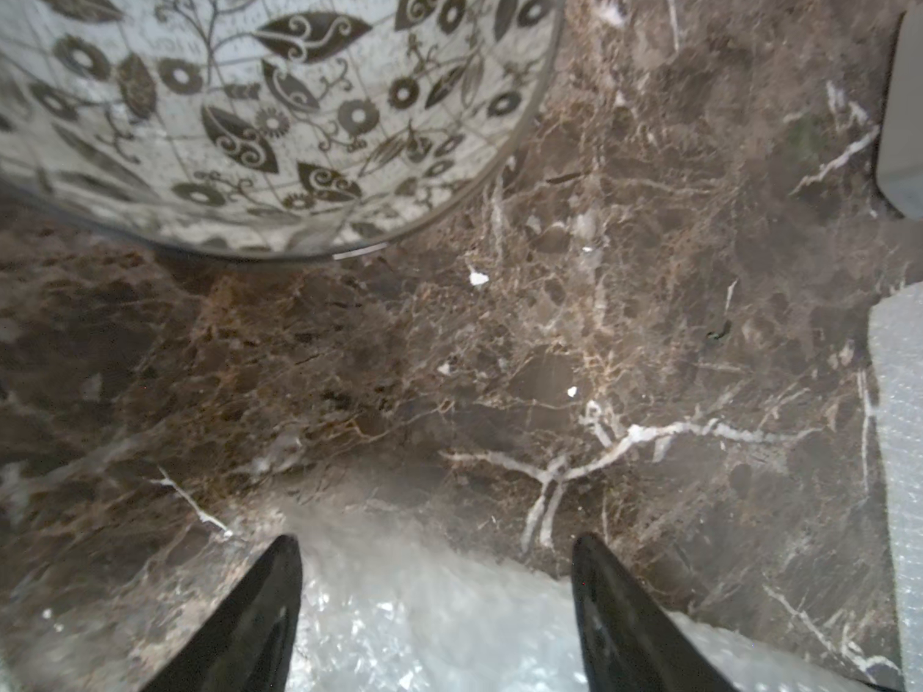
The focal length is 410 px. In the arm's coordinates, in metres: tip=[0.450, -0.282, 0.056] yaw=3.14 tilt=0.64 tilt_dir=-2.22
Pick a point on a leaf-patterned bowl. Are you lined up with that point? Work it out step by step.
Leaf-patterned bowl: at (233, 98)
Going straight down, the gripper lands at: (385, 501)
Gap right in the picture ≈ -0.043 m
Gap up in the picture ≈ 0.104 m
Picture right, in the arm's axes = (cos(yaw), sin(yaw)) = (cos(3.14), sin(3.14)) = (-1.000, 0.002)
Picture up, in the arm's axes = (-sin(yaw), cos(yaw)) = (-0.002, -1.000)
Move = gap right · picture right + gap up · picture up = -0.043 · (-1.000, 0.002) + 0.104 · (-0.002, -1.000) = (0.043, -0.104) m
Target = tip + move = (0.450, -0.282) + (0.043, -0.104) = (0.493, -0.386) m
Length of the move = √(0.043² + (-0.104)²) = 0.113 m
Lined up (within 0.02 m)? 0.113 ≥ 0.02, so no
